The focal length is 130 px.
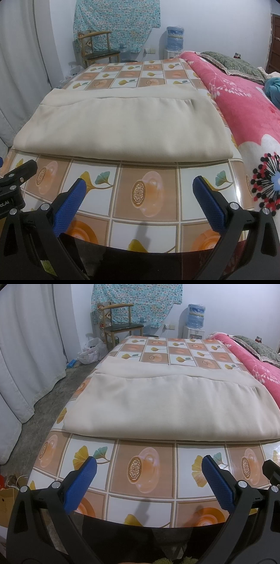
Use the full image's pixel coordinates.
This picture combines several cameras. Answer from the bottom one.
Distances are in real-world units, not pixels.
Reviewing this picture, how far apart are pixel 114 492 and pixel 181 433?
135mm

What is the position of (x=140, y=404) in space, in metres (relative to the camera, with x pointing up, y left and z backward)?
(0.033, -0.001, -0.228)

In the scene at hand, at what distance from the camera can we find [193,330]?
1.42 meters

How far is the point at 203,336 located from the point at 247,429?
1961 mm

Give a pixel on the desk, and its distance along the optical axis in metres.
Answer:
(146, 491), 0.174 metres

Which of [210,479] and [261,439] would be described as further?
[261,439]

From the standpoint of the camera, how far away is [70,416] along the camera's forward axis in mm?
229

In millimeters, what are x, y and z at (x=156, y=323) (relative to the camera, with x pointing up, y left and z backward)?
(1503, -219, -1547)

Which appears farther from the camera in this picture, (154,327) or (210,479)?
(154,327)

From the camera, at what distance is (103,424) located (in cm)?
21.8

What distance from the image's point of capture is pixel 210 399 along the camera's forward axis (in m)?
0.22

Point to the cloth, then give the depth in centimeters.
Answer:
(169,407), 21.5 centimeters

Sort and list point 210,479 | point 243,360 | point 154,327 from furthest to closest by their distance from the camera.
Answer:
point 154,327, point 243,360, point 210,479

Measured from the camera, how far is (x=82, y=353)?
4.559 feet

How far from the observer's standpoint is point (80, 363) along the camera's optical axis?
1.52m

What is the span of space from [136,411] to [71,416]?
0.13m

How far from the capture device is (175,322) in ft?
5.06

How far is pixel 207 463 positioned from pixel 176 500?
10.2 cm

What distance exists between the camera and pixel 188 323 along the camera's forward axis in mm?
1410
